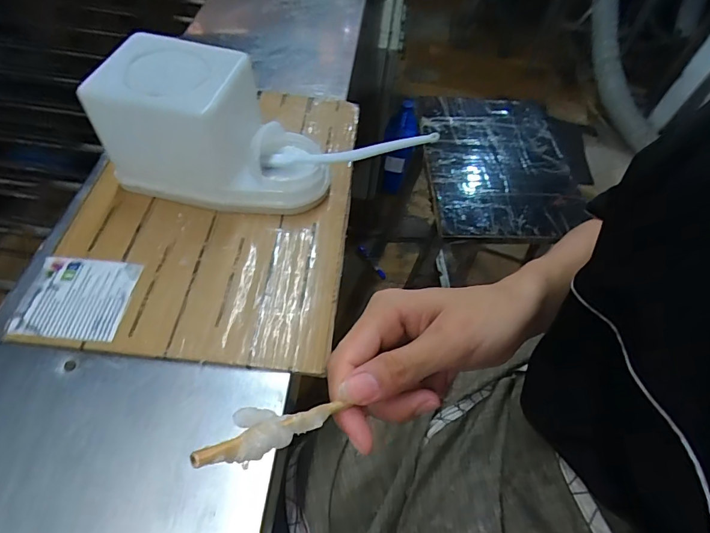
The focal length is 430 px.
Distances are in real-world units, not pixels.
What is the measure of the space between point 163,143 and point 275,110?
0.646 feet

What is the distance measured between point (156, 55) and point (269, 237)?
0.18 metres

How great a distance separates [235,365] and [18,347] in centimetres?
16.2

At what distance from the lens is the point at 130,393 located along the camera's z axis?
0.31 metres

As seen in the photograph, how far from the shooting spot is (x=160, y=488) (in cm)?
27.0

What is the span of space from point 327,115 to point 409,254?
3.164ft

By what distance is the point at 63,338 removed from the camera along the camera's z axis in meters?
0.32

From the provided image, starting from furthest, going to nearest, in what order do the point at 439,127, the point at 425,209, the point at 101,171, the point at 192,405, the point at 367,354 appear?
1. the point at 425,209
2. the point at 439,127
3. the point at 101,171
4. the point at 192,405
5. the point at 367,354

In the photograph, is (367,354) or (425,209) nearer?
(367,354)

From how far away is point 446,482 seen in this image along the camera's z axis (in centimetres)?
40.8

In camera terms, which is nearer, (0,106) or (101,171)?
(101,171)

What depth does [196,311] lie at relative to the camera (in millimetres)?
340

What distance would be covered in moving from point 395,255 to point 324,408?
1238 mm

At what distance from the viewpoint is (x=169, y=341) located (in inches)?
12.80

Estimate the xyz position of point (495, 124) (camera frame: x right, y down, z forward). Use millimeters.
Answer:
(324, -326, 983)

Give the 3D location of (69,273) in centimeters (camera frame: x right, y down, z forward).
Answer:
(-23.4, 0.6, 35.1)

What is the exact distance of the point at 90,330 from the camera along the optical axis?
0.33 metres

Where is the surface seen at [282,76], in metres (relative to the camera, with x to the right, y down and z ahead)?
(-0.092, -0.243, 0.546)

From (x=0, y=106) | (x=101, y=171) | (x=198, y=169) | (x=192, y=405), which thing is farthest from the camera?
(x=0, y=106)

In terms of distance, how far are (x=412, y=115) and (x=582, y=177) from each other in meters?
0.85

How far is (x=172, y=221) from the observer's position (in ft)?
1.28

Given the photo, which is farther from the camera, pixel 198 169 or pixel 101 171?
pixel 101 171

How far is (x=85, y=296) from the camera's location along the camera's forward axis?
340 mm
